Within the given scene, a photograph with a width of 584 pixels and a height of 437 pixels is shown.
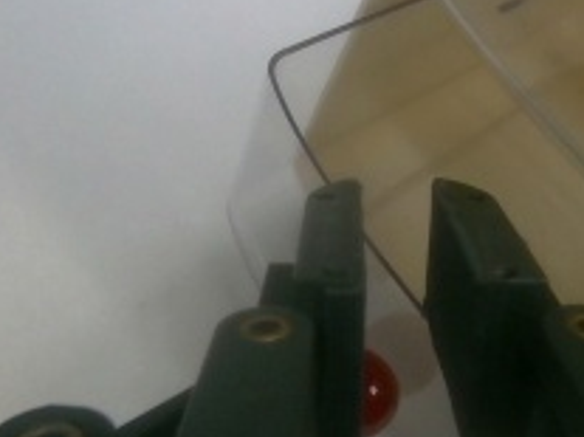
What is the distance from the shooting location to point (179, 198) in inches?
7.72

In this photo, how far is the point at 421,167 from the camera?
0.201m

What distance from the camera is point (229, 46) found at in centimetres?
23.1

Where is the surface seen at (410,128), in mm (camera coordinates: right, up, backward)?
(41, 31, -206)

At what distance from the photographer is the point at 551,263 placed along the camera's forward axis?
198 millimetres

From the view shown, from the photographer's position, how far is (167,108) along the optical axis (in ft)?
0.692

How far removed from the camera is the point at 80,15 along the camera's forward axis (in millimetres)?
221

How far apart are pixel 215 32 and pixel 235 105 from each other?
35mm

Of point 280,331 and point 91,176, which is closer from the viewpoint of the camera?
point 280,331

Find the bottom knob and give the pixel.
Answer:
[376,393]

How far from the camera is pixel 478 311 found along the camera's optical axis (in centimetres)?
7.2

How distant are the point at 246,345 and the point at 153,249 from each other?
12.5cm

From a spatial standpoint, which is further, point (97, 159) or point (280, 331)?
point (97, 159)

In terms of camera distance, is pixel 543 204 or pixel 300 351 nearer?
pixel 300 351

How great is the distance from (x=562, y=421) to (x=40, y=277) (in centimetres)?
14.9

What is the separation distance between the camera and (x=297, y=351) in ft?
0.214

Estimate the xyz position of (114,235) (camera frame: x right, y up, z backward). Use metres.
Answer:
(-0.052, -0.005, -0.186)

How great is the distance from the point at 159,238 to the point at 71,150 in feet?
0.130
